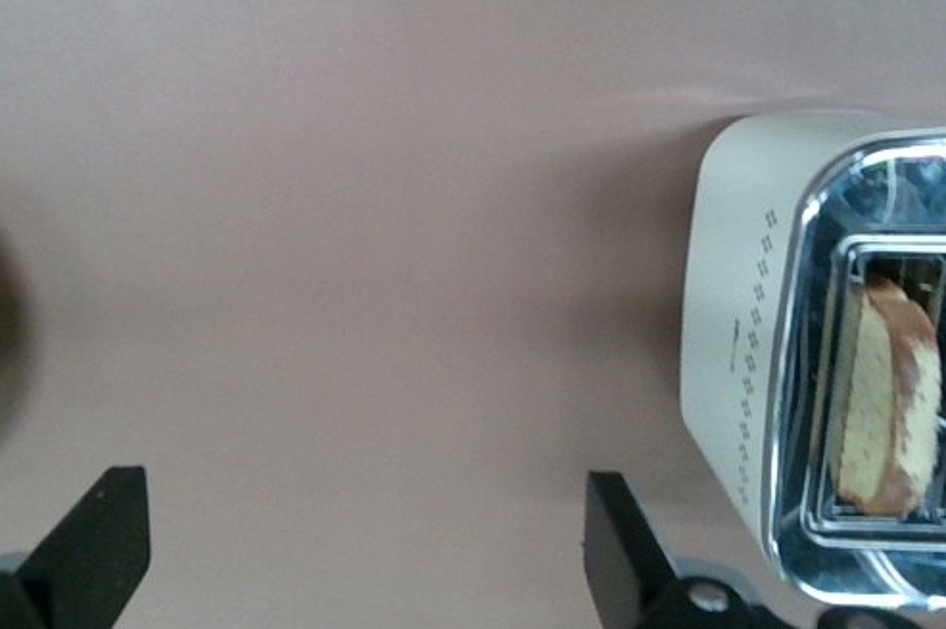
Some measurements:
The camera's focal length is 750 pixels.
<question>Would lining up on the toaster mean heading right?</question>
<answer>Yes</answer>
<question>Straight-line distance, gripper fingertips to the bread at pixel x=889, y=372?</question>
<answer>About 28.1 centimeters</answer>
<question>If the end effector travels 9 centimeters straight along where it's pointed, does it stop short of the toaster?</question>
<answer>Yes</answer>
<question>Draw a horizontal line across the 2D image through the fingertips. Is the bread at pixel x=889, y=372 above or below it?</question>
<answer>Above</answer>
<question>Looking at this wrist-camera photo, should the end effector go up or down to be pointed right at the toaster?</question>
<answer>Up</answer>
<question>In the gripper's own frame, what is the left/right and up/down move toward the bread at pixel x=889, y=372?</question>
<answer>22.4 centimeters to the right / 3.1 centimeters down</answer>
